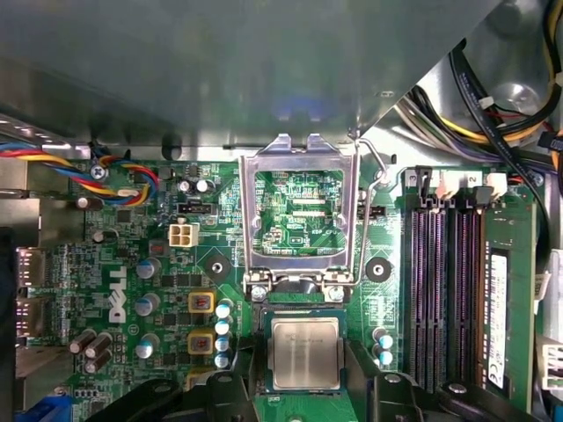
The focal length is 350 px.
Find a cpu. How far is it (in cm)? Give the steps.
Position in the image: (305, 351)
Endpoints: (304, 318), (306, 388)
Size in the image = sqrt((306 - 304)^2 + (388 - 318)^2) = 70 px
True size ≈ 3.2 cm
Distance from the camera = focal length * true size / size in the image = 350 * 3.2 / 70 = 16.0 cm
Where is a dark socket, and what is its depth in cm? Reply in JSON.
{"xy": [260, 345], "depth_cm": 15.5}
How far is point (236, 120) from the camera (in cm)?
12.5
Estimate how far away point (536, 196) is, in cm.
14.8
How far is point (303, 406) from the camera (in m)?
0.162
